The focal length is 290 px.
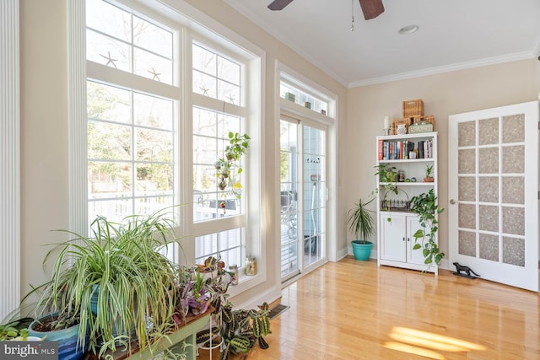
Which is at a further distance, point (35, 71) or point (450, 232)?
point (450, 232)

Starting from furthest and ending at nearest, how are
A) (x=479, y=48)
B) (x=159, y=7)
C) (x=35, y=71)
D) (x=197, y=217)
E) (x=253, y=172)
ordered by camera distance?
1. (x=479, y=48)
2. (x=253, y=172)
3. (x=197, y=217)
4. (x=159, y=7)
5. (x=35, y=71)

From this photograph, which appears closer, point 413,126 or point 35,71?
point 35,71

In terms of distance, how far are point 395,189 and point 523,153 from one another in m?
1.49

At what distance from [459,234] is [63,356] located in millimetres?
4357

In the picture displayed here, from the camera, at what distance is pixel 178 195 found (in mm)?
2186

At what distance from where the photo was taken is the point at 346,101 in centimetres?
487

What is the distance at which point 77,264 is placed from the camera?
51.5 inches

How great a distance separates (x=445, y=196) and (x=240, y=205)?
303cm

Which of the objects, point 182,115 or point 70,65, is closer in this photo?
point 70,65

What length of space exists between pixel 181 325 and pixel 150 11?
203 cm

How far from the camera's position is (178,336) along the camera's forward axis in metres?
1.50

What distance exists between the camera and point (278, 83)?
3.13m

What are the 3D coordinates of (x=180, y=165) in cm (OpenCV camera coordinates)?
(-67, -11, 218)

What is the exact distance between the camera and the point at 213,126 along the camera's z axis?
2.53 m

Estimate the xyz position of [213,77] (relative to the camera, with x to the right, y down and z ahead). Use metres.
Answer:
(-0.50, -0.90, 2.57)

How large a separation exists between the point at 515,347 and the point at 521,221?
1.80m

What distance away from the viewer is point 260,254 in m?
2.88

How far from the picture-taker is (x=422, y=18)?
2.81m

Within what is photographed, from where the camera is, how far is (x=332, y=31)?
3.07 meters

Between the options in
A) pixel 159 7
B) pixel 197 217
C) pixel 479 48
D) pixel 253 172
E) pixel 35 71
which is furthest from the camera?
pixel 479 48

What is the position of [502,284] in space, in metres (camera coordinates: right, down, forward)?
(2.80, 1.26, 3.51)

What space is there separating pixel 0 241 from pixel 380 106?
15.3ft
